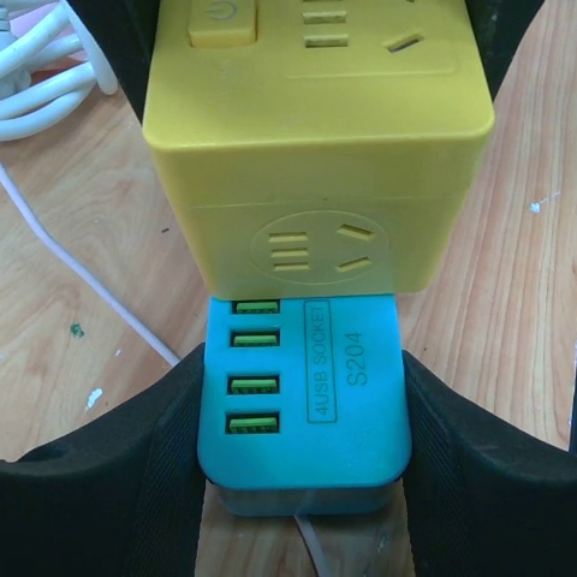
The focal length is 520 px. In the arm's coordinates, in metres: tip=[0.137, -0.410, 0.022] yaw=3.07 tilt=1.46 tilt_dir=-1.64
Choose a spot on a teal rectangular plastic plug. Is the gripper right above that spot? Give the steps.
Teal rectangular plastic plug: at (305, 426)
Where the gripper would land: (310, 358)
Offset right in the picture ≈ 0.000 m
Offset up in the picture ≈ -0.028 m
Picture right, in the arm's axes = (cos(yaw), sin(yaw)) = (cos(3.07), sin(3.07)) = (-0.997, 0.072)
Picture up, in the arm's axes = (-sin(yaw), cos(yaw)) = (-0.072, -0.997)
Move = offset right × picture right + offset up × picture up = 0.000 × (-0.997, 0.072) + (-0.028) × (-0.072, -0.997) = (0.002, 0.028) m
Target = tip + move = (0.137, -0.410) + (0.002, 0.028) = (0.139, -0.382) m
Length of the move = √(0.002² + 0.028²) = 0.028 m
Lined up (within 0.02 m)? 0.028 ≥ 0.02, so no
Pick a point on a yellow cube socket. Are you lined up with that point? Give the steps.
Yellow cube socket: at (320, 117)
Where the gripper would land: (310, 358)
Offset right in the picture ≈ 0.005 m
Offset up in the picture ≈ 0.004 m
Picture right, in the arm's axes = (cos(yaw), sin(yaw)) = (cos(3.07), sin(3.07)) = (-0.997, 0.072)
Picture up, in the arm's axes = (-sin(yaw), cos(yaw)) = (-0.072, -0.997)
Move = offset right × picture right + offset up × picture up = 0.005 × (-0.997, 0.072) + 0.004 × (-0.072, -0.997) = (-0.005, -0.004) m
Target = tip + move = (0.137, -0.410) + (-0.005, -0.004) = (0.132, -0.414) m
Length of the move = √((-0.005)² + (-0.004)²) = 0.006 m
Lined up (within 0.02 m)? 0.006 < 0.02, so yes
